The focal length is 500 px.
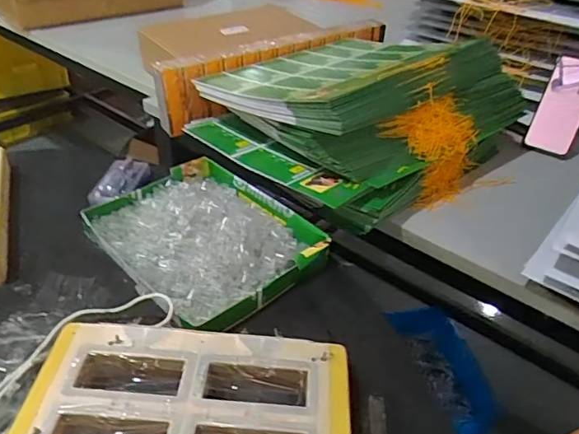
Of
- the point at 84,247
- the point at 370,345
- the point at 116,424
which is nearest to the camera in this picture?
the point at 116,424

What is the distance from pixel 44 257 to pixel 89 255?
0.053 meters

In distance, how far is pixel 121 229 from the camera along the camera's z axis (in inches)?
25.70

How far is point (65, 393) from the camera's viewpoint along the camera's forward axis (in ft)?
1.420

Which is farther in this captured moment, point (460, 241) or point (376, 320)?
point (460, 241)

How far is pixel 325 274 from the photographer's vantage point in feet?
2.017

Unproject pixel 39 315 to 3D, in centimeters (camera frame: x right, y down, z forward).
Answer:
(-27.4, 10.8, 54.7)

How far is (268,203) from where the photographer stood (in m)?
0.689

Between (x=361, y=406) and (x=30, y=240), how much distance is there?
0.457 metres

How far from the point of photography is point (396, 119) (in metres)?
0.681

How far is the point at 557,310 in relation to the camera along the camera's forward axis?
607 millimetres

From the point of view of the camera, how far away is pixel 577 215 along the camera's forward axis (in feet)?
1.951

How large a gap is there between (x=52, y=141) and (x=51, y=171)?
1825 millimetres

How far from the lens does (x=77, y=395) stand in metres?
0.431

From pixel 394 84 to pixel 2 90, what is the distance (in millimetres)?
2198

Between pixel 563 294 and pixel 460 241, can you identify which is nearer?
pixel 563 294

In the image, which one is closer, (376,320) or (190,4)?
(376,320)

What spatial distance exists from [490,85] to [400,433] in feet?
1.779

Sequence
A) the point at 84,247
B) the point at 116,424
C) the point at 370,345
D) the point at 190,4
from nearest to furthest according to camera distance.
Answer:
the point at 116,424 → the point at 370,345 → the point at 84,247 → the point at 190,4

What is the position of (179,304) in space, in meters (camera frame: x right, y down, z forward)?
(-0.123, 0.097, 0.560)

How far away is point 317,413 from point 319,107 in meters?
0.352

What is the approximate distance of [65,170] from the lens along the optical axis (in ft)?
2.609

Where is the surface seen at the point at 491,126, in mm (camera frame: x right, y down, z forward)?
(310, -139, 777)
